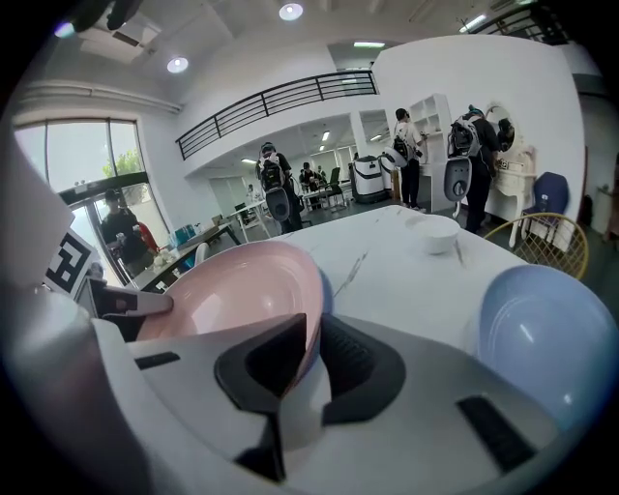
What is the distance between the camera and the pink plate near [232, 300]? Round it. Use a full sentence.
The range from the camera to the pink plate near [232, 300] is 0.2 m.
From where this photo was taken, how far away is pixel [420, 176]? Round it. Tell me briefly.
In camera coordinates, pixel [420, 176] has a depth of 2.1 m.
Tell me the distance from the viewpoint to pixel [444, 271]. Round it. Use a full sentence.
From the viewpoint of this photo, pixel [444, 271] is 0.2 m away.
Let me check the distance from pixel [444, 271] to the pink plate near [232, 300]. Round it. Tell me briefly.
Pixel [444, 271] and the pink plate near [232, 300] are 0.3 m apart.
I'm trying to figure out if pixel [359, 143] or pixel [440, 255] is closer to the camera. Which? Use a full sentence.
When pixel [359, 143] and pixel [440, 255] are compared by distance to the camera, the closer is pixel [440, 255].
Please tell me the depth of pixel [433, 197] as seen from the camera. Round it. Use a full sentence.
The estimated depth of pixel [433, 197] from the camera is 1.8 m.
the depth at pixel [182, 236]? Round it. Tell me briefly.
Pixel [182, 236] is at a depth of 2.4 m.
